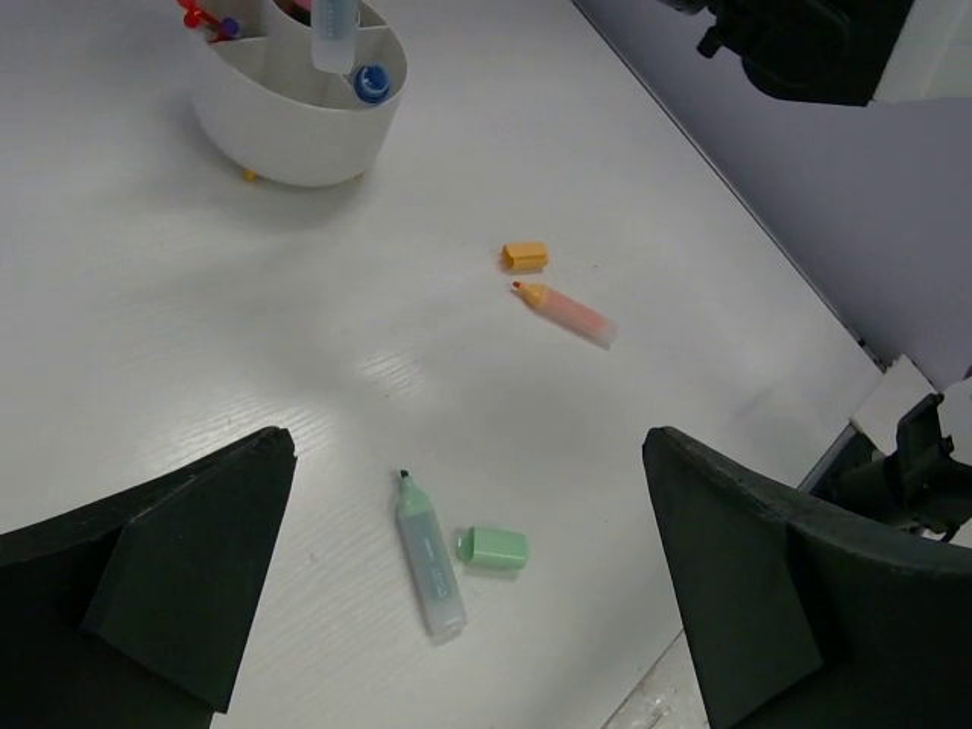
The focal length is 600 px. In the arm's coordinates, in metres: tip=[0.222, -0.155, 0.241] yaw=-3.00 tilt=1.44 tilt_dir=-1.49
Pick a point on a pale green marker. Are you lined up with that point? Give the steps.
Pale green marker: pixel (427, 553)
Spot straight below the gripper: (311, 599)
Offset right in the picture ≈ 0.064 m
Offset up in the picture ≈ 0.030 m
Picture right, in the arm's axes = (cos(yaw), sin(yaw)) = (cos(-3.00), sin(-3.00)) = (-0.990, -0.141)
Picture up, in the arm's axes = (-sin(yaw), cos(yaw)) = (0.141, -0.990)
Move = offset right × picture right + offset up × picture up = 0.064 × (-0.990, -0.141) + 0.030 × (0.141, -0.990) = (-0.059, -0.039) m
Target = tip + move = (0.222, -0.155) + (-0.059, -0.039) = (0.163, -0.194) m
Length of the move = √((-0.059)² + (-0.039)²) = 0.071 m
Lined up (within 0.02 m)? 0.071 ≥ 0.02, so no
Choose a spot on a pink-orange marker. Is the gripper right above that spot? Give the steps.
Pink-orange marker: pixel (558, 307)
Spot straight below the gripper: (311, 599)
Offset right in the picture ≈ 0.170 m
Offset up in the picture ≈ 0.248 m
Picture right, in the arm's axes = (cos(yaw), sin(yaw)) = (cos(-3.00), sin(-3.00)) = (-0.990, -0.141)
Picture up, in the arm's axes = (-sin(yaw), cos(yaw)) = (0.141, -0.990)
Move = offset right × picture right + offset up × picture up = 0.170 × (-0.990, -0.141) + 0.248 × (0.141, -0.990) = (-0.133, -0.269) m
Target = tip + move = (0.222, -0.155) + (-0.133, -0.269) = (0.089, -0.424) m
Length of the move = √((-0.133)² + (-0.269)²) = 0.300 m
Lined up (within 0.02 m)? 0.300 ≥ 0.02, so no
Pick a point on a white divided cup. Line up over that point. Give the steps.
White divided cup: pixel (292, 122)
Spot straight below the gripper: (311, 599)
Offset right in the picture ≈ -0.067 m
Offset up in the picture ≈ 0.285 m
Picture right, in the arm's axes = (cos(yaw), sin(yaw)) = (cos(-3.00), sin(-3.00)) = (-0.990, -0.141)
Picture up, in the arm's axes = (-sin(yaw), cos(yaw)) = (0.141, -0.990)
Move = offset right × picture right + offset up × picture up = -0.067 × (-0.990, -0.141) + 0.285 × (0.141, -0.990) = (0.107, -0.273) m
Target = tip + move = (0.222, -0.155) + (0.107, -0.273) = (0.329, -0.428) m
Length of the move = √(0.107² + (-0.273)²) = 0.293 m
Lined up to begin with (within 0.02 m)? 0.293 ≥ 0.02, so no
